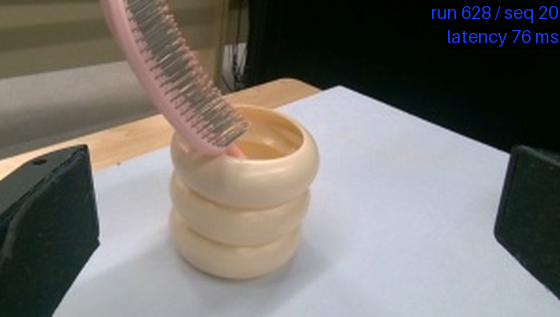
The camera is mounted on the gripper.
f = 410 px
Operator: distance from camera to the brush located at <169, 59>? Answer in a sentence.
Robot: As far as I can tell, the brush located at <169, 59> is 0.195 m from the camera.
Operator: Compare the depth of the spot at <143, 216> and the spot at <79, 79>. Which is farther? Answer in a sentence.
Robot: Comparing how far the spot at <143, 216> and the spot at <79, 79> are from the camera, the farther is the spot at <79, 79>.
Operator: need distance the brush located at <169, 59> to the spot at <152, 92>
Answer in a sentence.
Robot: The Euclidean distance from the brush located at <169, 59> to the spot at <152, 92> measures 0.019 m.
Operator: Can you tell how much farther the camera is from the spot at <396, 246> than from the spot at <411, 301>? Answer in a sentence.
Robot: The spot at <396, 246> is more remote from the camera than the spot at <411, 301> by 0.048 m.
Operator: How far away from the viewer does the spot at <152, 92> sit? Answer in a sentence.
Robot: The camera is separated from the spot at <152, 92> by 0.193 m.
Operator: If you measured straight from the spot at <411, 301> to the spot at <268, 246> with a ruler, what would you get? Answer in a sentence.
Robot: The distance from the spot at <411, 301> to the spot at <268, 246> is 0.115 m.
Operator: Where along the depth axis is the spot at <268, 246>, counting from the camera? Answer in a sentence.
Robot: The distance between the lens and the spot at <268, 246> is 0.288 m.
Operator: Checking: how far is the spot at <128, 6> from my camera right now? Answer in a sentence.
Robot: The depth of the spot at <128, 6> is 0.182 m.
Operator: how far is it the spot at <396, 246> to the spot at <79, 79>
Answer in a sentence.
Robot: Taking depth into account, the spot at <396, 246> and the spot at <79, 79> are 2.211 m apart.
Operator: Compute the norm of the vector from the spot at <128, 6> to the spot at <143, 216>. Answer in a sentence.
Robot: The Euclidean distance from the spot at <128, 6> to the spot at <143, 216> measures 0.201 m.
